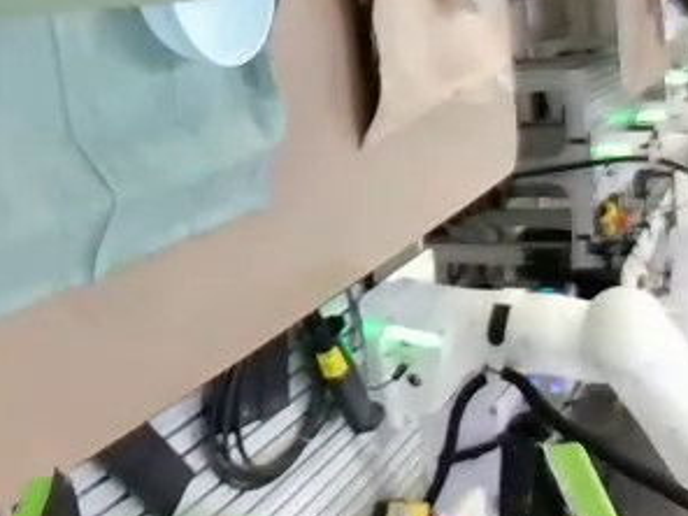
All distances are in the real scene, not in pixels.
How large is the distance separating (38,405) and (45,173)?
137mm

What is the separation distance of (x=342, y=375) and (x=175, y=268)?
0.47 m

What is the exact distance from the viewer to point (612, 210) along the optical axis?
2489 millimetres

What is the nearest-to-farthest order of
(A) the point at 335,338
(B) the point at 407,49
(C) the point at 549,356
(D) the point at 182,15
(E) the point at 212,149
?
(D) the point at 182,15 → (E) the point at 212,149 → (B) the point at 407,49 → (A) the point at 335,338 → (C) the point at 549,356

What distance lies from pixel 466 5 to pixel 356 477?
2.101 ft

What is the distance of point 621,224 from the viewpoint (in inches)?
98.14

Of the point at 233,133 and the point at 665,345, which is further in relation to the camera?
the point at 665,345

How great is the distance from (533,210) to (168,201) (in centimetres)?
250.6

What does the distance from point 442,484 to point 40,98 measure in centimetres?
109.3

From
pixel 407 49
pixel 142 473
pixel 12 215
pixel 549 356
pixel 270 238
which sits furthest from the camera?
pixel 549 356

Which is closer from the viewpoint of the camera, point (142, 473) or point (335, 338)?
point (142, 473)

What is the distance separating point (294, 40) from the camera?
0.69 m

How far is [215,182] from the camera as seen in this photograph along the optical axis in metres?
0.58

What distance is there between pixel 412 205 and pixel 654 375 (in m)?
0.38

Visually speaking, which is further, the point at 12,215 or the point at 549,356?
the point at 549,356

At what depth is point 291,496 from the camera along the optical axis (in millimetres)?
999

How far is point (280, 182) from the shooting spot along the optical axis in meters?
0.68

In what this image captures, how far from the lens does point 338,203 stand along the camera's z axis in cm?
76.9

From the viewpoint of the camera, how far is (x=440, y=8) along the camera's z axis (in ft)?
3.10

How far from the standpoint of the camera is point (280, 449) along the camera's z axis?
0.97 m

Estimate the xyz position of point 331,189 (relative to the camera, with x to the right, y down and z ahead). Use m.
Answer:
(-0.011, -0.061, 0.756)

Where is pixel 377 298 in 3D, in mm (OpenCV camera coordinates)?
(47, 56, 1164)

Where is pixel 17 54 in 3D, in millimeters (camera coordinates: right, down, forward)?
(-177, -110, 427)
